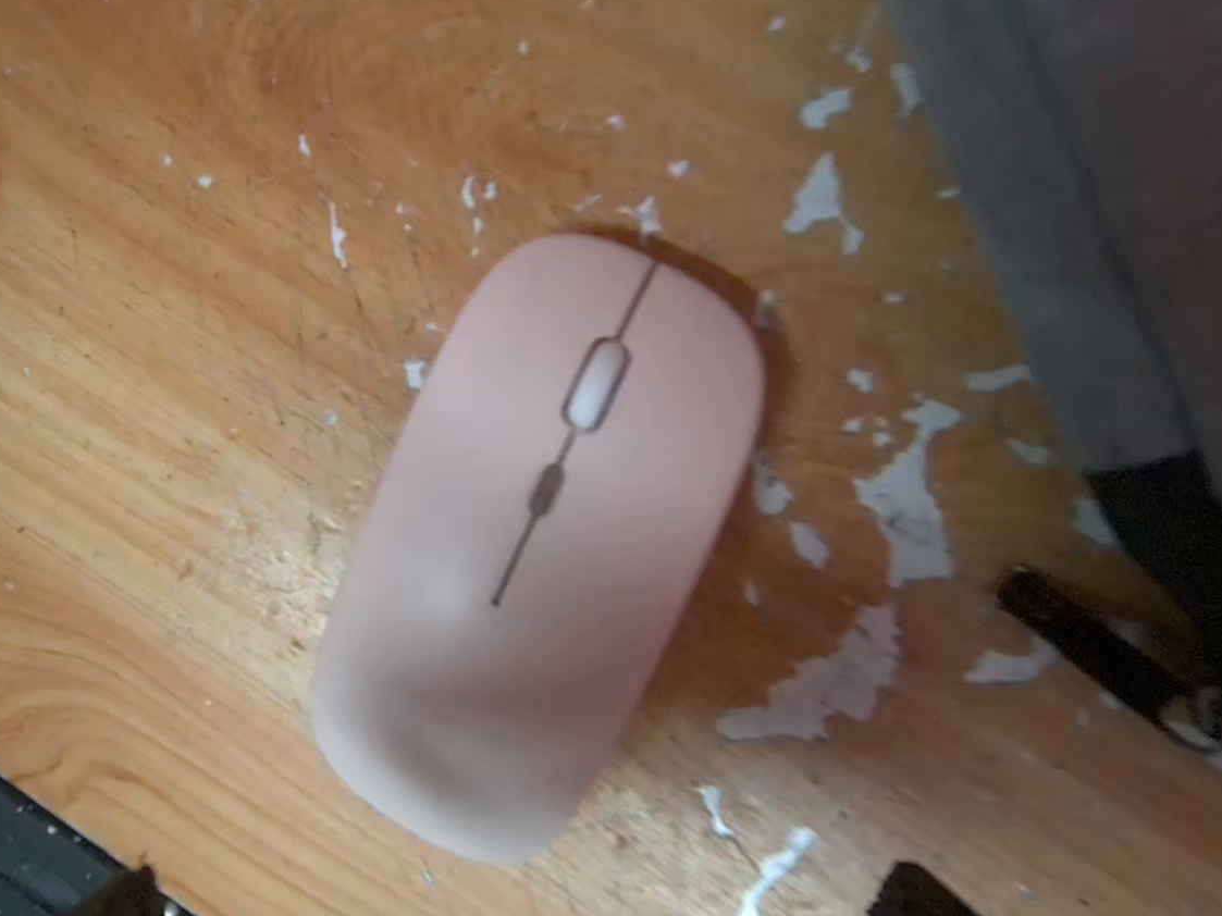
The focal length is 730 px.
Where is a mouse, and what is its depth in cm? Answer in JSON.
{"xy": [581, 428], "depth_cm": 12.1}
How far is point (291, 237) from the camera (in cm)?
15.1
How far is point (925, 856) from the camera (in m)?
0.137
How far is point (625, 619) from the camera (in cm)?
12.1
